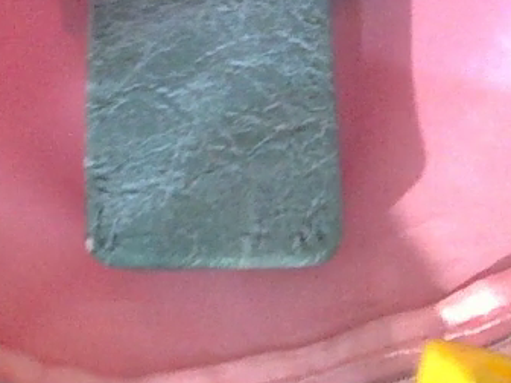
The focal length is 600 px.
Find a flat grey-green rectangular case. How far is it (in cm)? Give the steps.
Location: (212, 29)
Endpoints: (90, 27), (329, 27)
Span in the image = 329 − 90 = 239 px
Physical span ≈ 6.3 cm
Depth = focal length × physical span ÷ span in the image = 600 × 6.3 ÷ 239 = 15.8 cm
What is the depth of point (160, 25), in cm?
15.7
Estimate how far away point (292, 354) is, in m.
0.15
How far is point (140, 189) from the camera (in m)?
0.15
